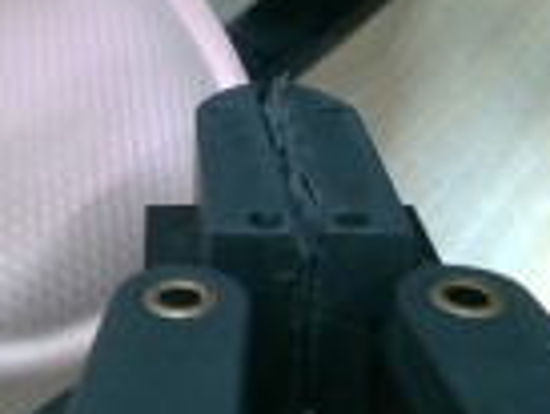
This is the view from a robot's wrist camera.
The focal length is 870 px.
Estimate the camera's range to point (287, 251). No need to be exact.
roughly 83 millimeters
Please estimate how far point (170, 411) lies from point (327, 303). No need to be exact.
roughly 26 millimeters
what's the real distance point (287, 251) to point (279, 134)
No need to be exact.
roughly 29 millimeters
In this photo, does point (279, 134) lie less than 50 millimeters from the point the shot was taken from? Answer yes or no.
no
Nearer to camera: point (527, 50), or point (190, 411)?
point (190, 411)
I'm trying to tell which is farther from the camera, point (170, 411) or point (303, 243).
point (303, 243)
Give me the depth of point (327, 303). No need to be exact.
roughly 84 millimeters
